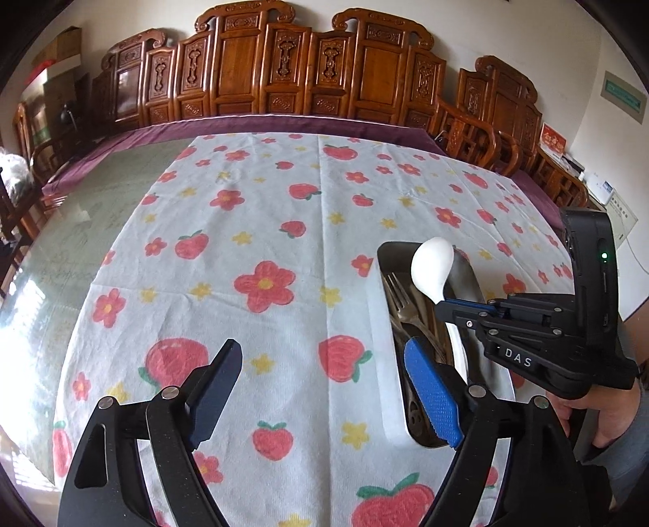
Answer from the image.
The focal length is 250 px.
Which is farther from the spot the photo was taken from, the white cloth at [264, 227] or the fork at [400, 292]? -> The farther one is the white cloth.
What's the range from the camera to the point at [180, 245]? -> I'd say 29.9 cm.
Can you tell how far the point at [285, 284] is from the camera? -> Somewhere near 28.1 cm.
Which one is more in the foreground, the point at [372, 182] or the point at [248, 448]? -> Looks like the point at [248, 448].
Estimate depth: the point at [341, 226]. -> It's about 35.4 cm away.
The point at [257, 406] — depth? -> It's about 19.5 cm away.
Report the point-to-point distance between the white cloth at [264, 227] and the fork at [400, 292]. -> About 19.9 cm apart.
